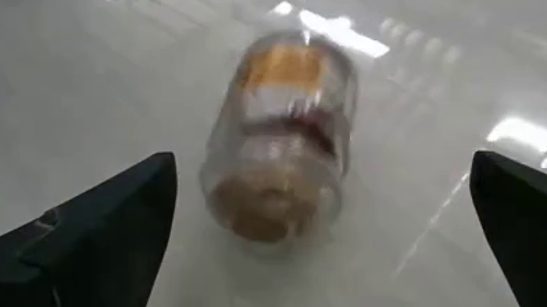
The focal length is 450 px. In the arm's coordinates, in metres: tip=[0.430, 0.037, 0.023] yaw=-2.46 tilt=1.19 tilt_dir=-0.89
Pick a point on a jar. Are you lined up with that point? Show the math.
Jar: pixel (282, 135)
Spot straight below the gripper: (326, 255)
Offset right in the picture ≈ -0.013 m
Offset up in the picture ≈ 0.011 m
Picture right, in the arm's axes = (cos(yaw), sin(yaw)) = (cos(-2.46), sin(-2.46)) = (-0.777, -0.630)
Picture up, in the arm's axes = (-sin(yaw), cos(yaw)) = (0.630, -0.777)
Move = offset right × picture right + offset up × picture up = -0.013 × (-0.777, -0.630) + 0.011 × (0.630, -0.777) = (0.017, 0.000) m
New position = tip + move = (0.430, 0.037) + (0.017, 0.000) = (0.447, 0.037) m
Distance to move = √(0.017² + 0.000²) = 0.017 m
Lined up (within 0.02 m)? 0.017 < 0.02, so yes
